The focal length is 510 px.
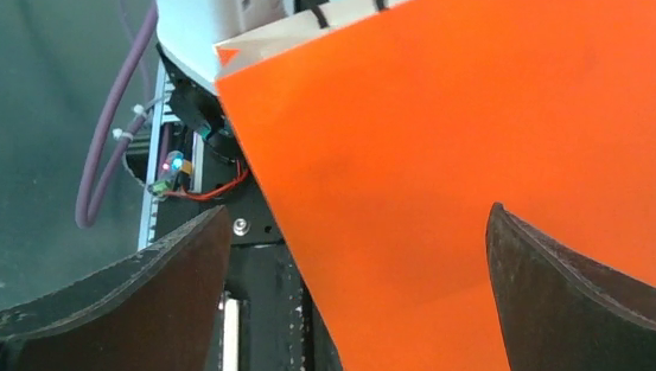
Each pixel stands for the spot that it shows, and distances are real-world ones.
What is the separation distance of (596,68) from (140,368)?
0.206 m

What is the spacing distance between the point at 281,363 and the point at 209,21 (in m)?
0.247

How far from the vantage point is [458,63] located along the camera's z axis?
198 mm

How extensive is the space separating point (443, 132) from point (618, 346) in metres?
0.140

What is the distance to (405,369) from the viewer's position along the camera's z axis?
0.774 ft

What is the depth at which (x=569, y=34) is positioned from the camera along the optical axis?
20.4 centimetres

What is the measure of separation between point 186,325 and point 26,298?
1.165 feet

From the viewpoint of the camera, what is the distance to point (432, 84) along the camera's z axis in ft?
0.649

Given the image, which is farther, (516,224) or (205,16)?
(205,16)

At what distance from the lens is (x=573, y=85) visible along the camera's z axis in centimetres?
21.1

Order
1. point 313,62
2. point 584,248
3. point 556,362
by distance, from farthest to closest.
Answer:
point 584,248, point 313,62, point 556,362

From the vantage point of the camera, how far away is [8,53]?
50.8 cm

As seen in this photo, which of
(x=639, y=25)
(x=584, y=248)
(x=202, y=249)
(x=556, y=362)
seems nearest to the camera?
(x=556, y=362)

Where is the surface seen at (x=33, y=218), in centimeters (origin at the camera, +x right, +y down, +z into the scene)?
(-24.0, 2.7, 43.4)

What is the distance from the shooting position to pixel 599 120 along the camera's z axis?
8.56 inches

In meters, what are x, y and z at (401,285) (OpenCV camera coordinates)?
(0.032, 0.043, 0.221)

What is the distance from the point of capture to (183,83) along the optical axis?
323 millimetres

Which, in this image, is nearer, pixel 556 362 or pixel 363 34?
pixel 556 362

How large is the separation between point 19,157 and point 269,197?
1.183 ft

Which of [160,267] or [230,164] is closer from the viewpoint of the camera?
[160,267]

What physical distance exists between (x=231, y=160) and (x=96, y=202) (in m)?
0.111

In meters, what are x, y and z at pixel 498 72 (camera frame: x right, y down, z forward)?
(0.070, -0.046, 0.202)

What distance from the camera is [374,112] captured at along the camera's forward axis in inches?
7.70
